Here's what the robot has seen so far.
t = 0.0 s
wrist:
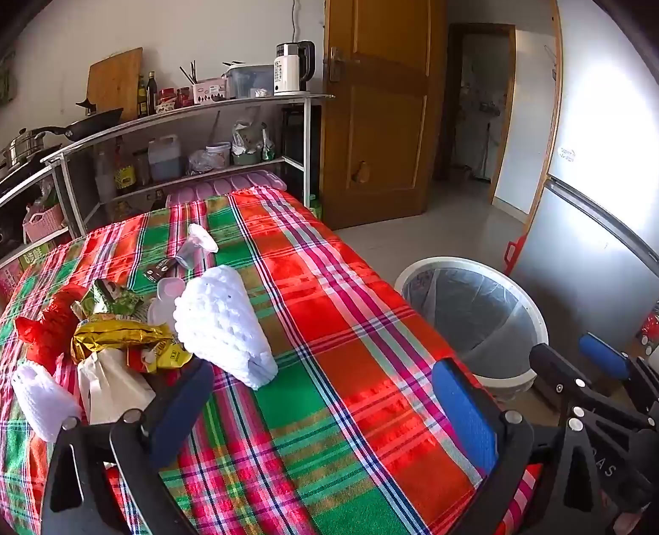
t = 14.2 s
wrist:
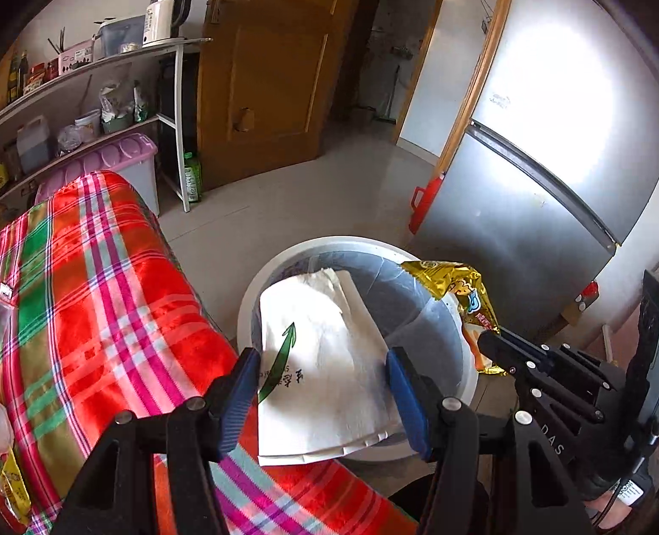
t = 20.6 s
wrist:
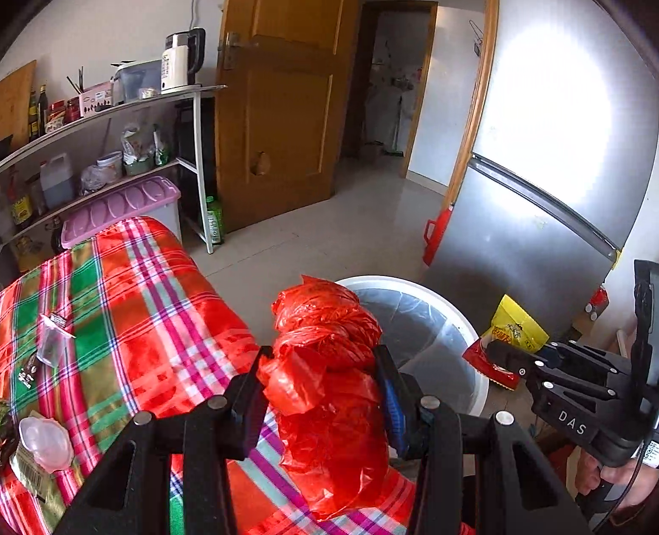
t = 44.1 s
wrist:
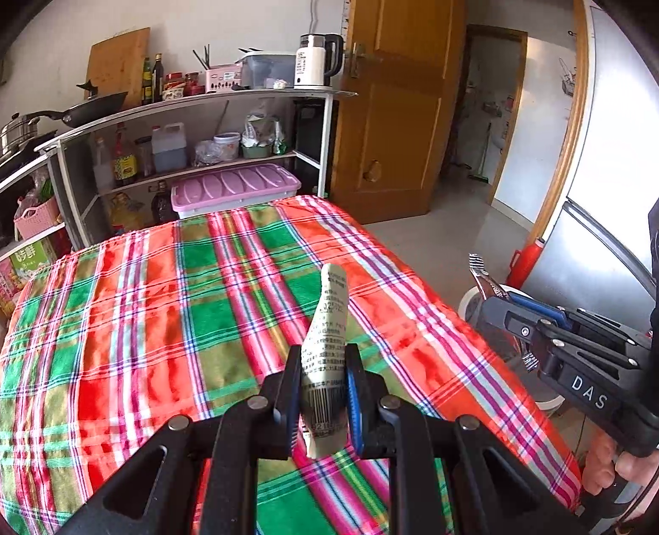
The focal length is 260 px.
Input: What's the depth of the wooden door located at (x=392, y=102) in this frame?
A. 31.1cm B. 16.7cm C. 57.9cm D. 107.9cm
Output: D.
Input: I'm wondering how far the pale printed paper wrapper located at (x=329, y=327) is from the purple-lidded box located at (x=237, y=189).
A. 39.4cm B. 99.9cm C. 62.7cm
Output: B.
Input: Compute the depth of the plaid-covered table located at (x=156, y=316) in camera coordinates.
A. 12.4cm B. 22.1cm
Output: B.
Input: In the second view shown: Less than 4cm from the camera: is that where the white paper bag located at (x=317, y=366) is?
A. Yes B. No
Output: B.
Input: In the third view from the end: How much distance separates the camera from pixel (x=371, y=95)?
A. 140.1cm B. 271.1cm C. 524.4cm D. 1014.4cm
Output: B.
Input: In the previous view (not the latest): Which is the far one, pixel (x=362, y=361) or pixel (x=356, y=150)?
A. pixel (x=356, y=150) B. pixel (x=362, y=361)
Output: A.
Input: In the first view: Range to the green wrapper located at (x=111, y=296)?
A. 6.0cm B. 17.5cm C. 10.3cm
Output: B.
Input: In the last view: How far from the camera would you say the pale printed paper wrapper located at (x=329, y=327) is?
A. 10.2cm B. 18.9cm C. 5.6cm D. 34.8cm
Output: A.
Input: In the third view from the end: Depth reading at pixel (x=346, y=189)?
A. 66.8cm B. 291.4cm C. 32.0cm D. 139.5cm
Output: D.
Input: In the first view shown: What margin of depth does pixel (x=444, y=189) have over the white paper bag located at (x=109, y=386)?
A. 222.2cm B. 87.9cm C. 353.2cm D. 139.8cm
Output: A.
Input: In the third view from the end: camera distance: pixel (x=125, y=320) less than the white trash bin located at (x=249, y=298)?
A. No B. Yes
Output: B.
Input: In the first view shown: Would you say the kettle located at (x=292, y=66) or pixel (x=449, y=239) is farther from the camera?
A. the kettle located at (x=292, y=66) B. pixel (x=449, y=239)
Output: B.
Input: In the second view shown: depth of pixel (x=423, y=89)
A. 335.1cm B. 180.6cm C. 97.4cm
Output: B.
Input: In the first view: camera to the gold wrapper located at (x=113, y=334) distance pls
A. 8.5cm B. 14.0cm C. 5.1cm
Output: B.
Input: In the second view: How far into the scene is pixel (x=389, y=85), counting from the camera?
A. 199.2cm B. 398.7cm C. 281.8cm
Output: C.
